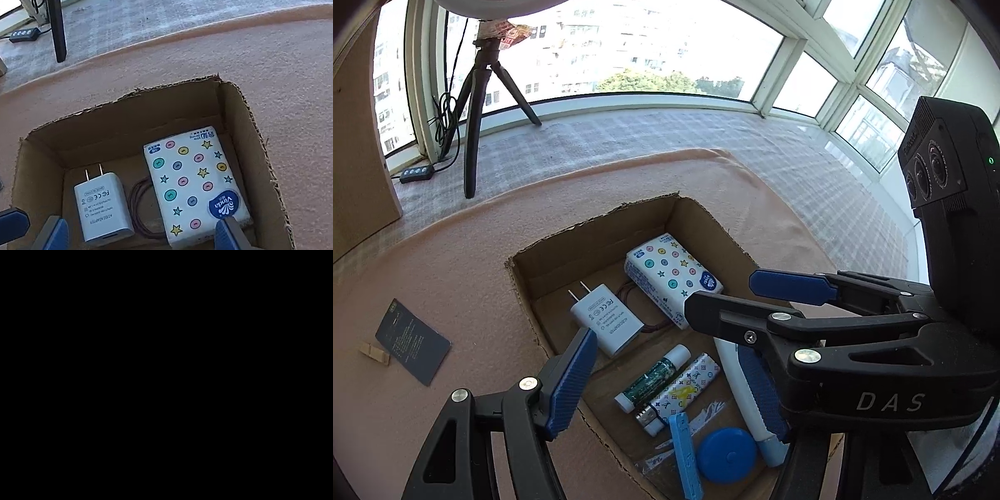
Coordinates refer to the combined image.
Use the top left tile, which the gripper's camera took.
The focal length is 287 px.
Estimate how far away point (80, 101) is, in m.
0.310
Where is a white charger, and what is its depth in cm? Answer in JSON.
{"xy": [103, 208], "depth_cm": 20.2}
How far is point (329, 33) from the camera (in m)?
0.245
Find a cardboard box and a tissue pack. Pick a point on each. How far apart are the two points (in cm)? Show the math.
Cardboard box: at (275, 198), depth: about 13.7 cm
Tissue pack: at (195, 185), depth: about 18.1 cm
Gap in the image plane: about 3.6 cm
Depth gap = 18.1 - 13.7 = 4.4 cm
Straight-line distance = sqrt(gap in the image plane^2 + depth gap^2) = sqrt(3.6^2 + 4.4^2) = 5.7 cm
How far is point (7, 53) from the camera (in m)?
0.439
